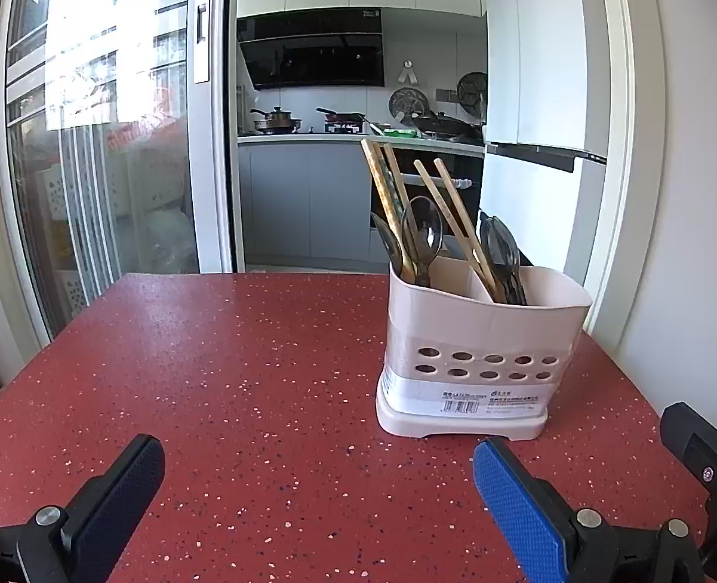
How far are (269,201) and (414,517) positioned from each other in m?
1.967

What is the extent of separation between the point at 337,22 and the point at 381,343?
207.8cm

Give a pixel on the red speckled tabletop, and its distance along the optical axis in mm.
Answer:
(252, 376), 342 mm

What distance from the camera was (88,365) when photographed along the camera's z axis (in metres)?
0.330

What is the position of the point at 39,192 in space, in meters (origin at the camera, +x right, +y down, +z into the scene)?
(-0.758, -0.274, 0.624)

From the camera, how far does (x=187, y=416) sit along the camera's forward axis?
28.2 centimetres

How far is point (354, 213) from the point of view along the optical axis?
77.70 inches

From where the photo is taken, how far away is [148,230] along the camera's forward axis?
0.689 metres

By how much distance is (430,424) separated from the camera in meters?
0.273

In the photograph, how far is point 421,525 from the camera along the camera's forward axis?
20.4 centimetres

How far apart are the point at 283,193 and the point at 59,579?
204.8 cm

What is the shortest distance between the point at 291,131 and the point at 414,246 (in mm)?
2010

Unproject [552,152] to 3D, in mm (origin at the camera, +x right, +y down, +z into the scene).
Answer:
(424, -307, 680)

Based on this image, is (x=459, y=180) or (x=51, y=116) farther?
(x=459, y=180)

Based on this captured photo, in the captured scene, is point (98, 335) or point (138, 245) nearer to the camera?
point (98, 335)

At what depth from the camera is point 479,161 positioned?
1792 mm

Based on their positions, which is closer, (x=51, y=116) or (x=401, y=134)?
(x=51, y=116)

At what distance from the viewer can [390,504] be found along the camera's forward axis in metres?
0.220
